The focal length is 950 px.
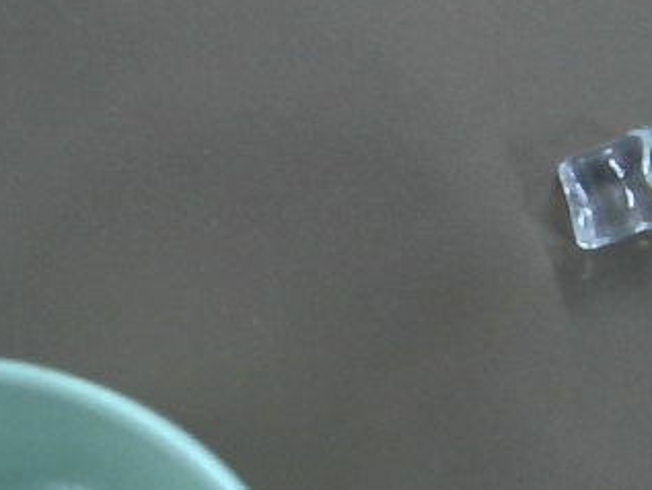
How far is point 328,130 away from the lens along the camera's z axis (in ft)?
0.682

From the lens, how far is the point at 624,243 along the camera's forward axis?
0.205 m

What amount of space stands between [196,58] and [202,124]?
0.048ft

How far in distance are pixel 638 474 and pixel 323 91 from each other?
0.103 m

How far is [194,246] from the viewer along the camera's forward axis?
20.9cm

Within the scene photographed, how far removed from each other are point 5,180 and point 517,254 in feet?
0.376

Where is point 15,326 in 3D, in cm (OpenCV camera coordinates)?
(-7.1, 1.9, 21.1)

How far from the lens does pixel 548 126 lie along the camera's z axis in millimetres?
206

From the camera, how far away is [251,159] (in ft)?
0.685

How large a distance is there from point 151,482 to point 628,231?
110mm

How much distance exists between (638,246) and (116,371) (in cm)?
11.5

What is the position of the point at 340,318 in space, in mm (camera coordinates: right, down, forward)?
(3, 16, 207)

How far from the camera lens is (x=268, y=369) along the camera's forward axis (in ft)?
0.681

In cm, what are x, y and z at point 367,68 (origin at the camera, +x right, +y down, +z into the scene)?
(0.9, -3.8, 20.8)

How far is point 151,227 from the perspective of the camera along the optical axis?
8.25 inches

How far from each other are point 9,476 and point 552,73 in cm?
14.3

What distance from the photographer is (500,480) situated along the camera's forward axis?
0.204 metres

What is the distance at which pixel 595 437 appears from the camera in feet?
0.668
